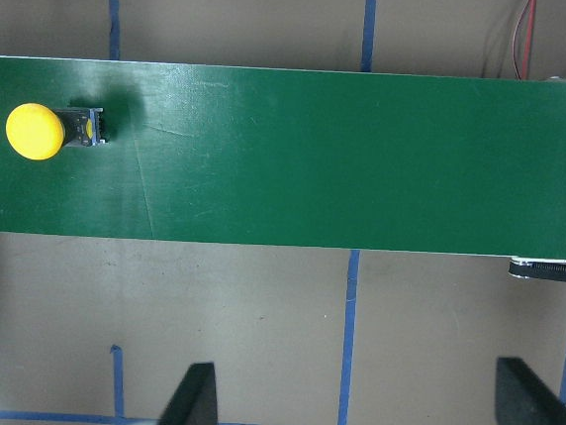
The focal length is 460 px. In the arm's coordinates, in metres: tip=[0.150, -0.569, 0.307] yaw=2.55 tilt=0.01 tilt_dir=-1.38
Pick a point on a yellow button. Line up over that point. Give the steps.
Yellow button: at (34, 128)
Spot straight below the gripper: (336, 243)
Gap right in the image ≈ -0.216 m
Gap up in the image ≈ 0.098 m
Image right, in the arm's axes = (cos(yaw), sin(yaw)) = (cos(2.55), sin(2.55)) = (-0.830, 0.558)
Image up, in the arm's axes = (-sin(yaw), cos(yaw)) = (-0.558, -0.830)
Move = gap right × image right + gap up × image up = -0.216 × (-0.830, 0.558) + 0.098 × (-0.558, -0.830) = (0.125, -0.202) m
New position = tip + move = (0.150, -0.569) + (0.125, -0.202) = (0.275, -0.771) m
Distance to move = √(0.125² + (-0.202)²) = 0.238 m
Lined up to begin with (within 0.02 m)? 0.238 ≥ 0.02, so no
